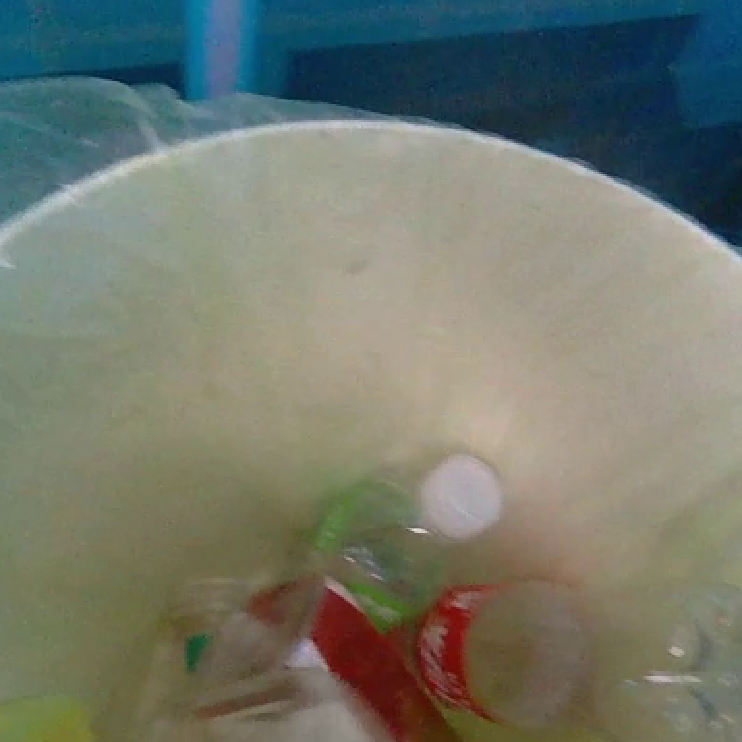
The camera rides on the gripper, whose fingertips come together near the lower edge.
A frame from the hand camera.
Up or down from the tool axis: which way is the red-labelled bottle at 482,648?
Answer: down
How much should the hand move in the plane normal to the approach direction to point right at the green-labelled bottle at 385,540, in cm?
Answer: 3.5 cm left; 10.9 cm down
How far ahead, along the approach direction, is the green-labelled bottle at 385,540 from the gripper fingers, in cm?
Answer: 21.3 cm
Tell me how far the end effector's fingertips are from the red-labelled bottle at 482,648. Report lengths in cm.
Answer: 24.1 cm
